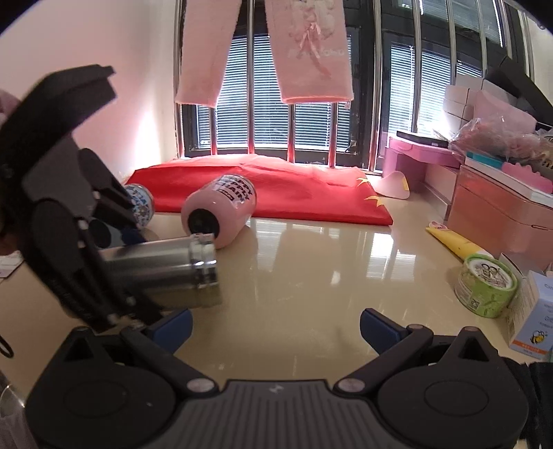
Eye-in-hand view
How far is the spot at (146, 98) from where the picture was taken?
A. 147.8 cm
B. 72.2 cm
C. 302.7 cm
B.
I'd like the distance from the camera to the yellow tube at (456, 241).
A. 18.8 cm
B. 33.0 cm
B.
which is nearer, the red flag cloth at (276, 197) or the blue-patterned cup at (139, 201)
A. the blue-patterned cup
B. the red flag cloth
A.
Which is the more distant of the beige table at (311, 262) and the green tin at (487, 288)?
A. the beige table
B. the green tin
A.
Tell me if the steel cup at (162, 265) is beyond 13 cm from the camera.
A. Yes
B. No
A.
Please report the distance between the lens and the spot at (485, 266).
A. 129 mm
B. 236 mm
B.
